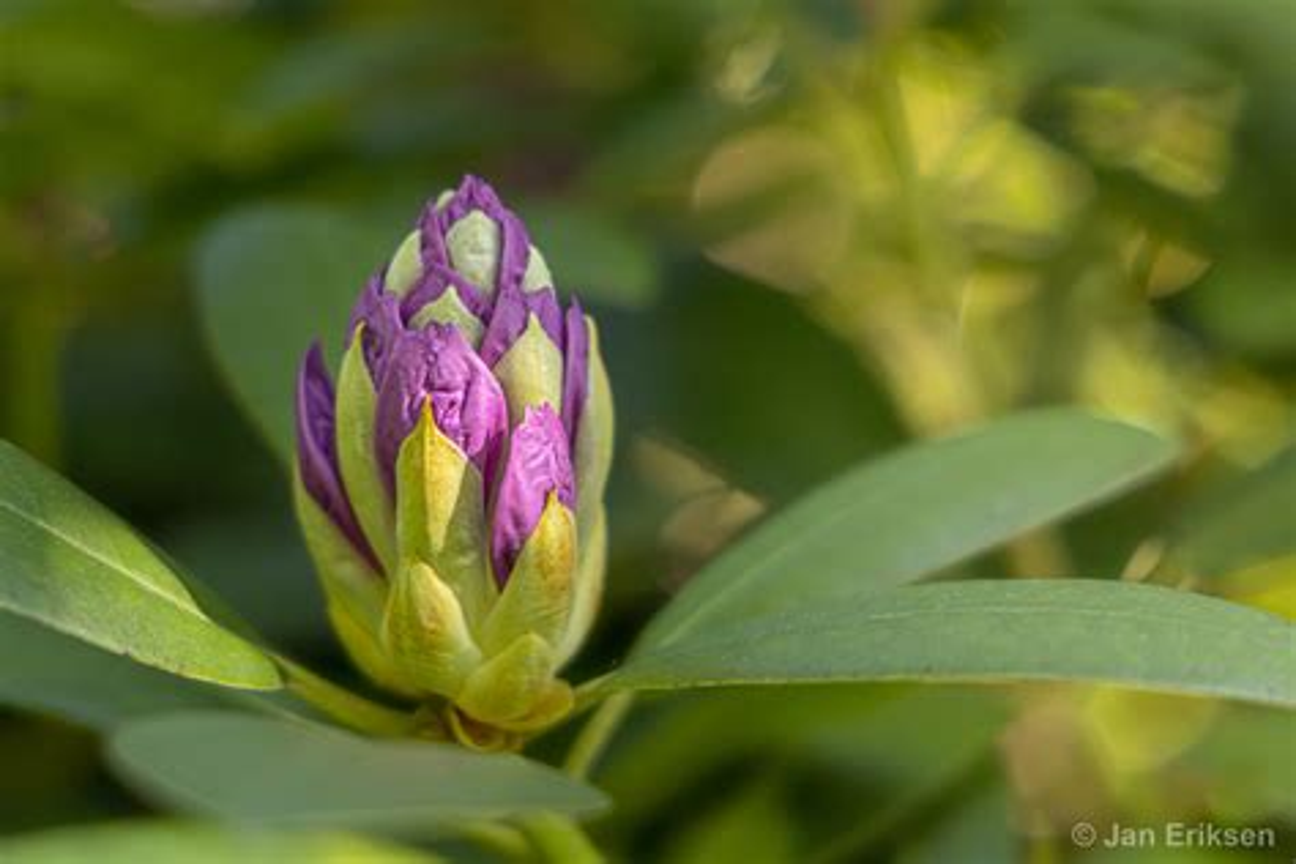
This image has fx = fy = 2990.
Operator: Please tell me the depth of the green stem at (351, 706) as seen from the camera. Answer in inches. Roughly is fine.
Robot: 11 inches
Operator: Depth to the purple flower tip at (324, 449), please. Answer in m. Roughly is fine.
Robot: 0.29 metres
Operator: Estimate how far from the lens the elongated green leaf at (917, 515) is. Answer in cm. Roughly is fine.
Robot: 31 centimetres
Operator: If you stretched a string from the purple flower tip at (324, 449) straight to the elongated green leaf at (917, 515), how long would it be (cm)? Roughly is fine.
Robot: 6 centimetres
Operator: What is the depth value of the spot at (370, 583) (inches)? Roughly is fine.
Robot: 11 inches
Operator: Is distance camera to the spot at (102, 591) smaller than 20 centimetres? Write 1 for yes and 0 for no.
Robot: 0
